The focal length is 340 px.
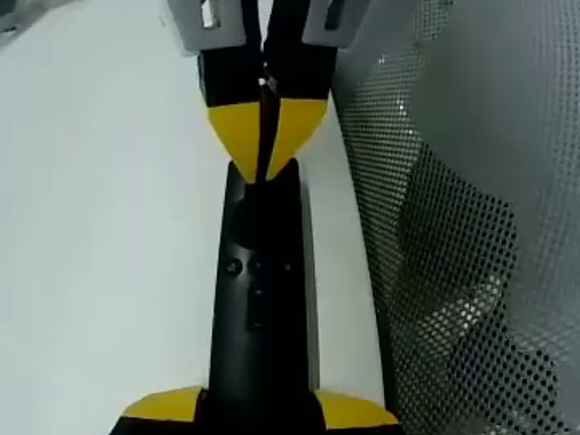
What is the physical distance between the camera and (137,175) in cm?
18.1

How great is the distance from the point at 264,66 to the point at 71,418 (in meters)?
0.172

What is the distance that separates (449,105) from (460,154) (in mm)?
31

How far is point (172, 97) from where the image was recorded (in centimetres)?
22.5

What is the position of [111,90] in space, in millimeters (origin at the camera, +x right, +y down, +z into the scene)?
(-140, -103, 230)

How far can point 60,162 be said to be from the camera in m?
0.184

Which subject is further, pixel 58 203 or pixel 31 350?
pixel 58 203

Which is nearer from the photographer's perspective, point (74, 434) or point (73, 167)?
point (74, 434)

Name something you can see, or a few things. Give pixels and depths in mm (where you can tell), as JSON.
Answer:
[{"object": "white table", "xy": [4, 275], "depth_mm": 136}, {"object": "white perforated mesh screen", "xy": [550, 211]}, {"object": "black remote control", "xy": [257, 323], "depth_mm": 128}]

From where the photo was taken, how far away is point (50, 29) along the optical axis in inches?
12.87

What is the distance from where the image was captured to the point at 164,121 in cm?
20.9

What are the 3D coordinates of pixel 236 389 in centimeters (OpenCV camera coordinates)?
(-1.9, 6.4, 11.3)

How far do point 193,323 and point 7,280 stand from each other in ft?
0.369

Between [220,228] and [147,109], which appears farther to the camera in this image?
[147,109]

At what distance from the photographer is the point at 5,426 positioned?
9.2 centimetres

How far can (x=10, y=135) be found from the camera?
0.657 ft

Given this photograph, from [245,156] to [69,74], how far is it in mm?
237

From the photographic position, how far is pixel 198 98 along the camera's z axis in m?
0.224
